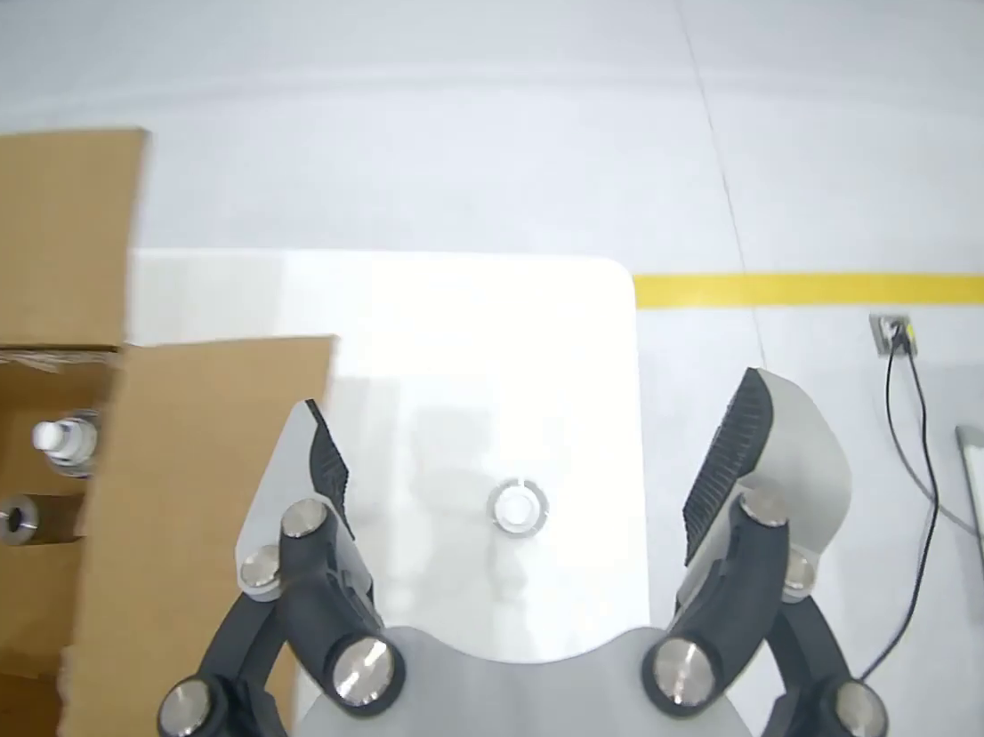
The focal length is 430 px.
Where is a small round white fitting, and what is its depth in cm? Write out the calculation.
Location: (518, 506)
Edges: (487, 508), (548, 508)
Size in pixels = 548 − 487 = 61 px
Actual size ≈ 4.9 cm
Depth = focal length × actual size ÷ size in pixels = 430 × 4.9 ÷ 61 = 34.5 cm
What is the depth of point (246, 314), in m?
0.380
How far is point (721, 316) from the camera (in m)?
1.060
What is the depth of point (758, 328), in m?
1.055
